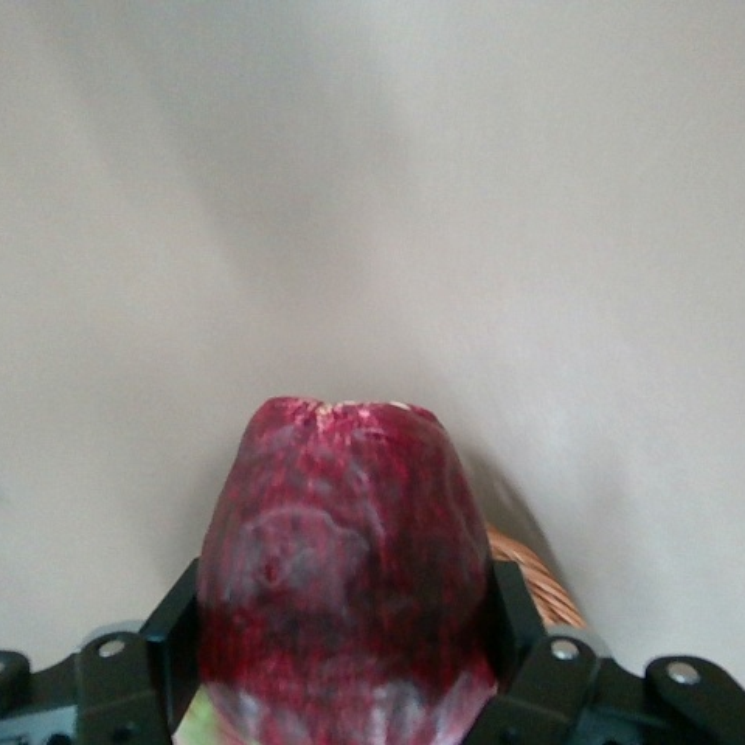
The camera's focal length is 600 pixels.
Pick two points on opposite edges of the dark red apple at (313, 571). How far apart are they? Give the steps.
Physical size ~ 6.2 cm
Edge pixels: (199, 571), (486, 571)
Size in the image = 486 - 199 = 287 px
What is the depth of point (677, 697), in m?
0.096
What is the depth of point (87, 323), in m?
0.339
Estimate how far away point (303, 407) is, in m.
0.129
